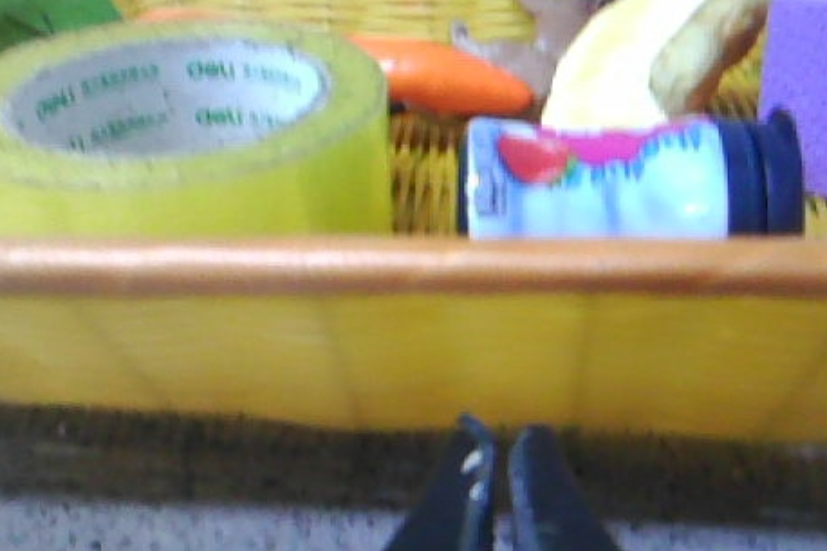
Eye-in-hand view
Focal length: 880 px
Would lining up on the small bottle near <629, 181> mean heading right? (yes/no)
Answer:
Yes.
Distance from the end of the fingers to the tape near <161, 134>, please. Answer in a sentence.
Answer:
Measured at the fingertips, my distance to the tape near <161, 134> is 8.0 in.
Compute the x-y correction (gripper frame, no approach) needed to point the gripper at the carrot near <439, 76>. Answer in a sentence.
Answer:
To center the carrot near <439, 76> on the tool axis, the gripper moves 0.6 in to the left and 0.8 in up.
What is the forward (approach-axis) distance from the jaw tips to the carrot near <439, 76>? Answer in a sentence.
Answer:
Moving straight along its axis, the tool tip reaches the level of the carrot near <439, 76> after 8.4 in.
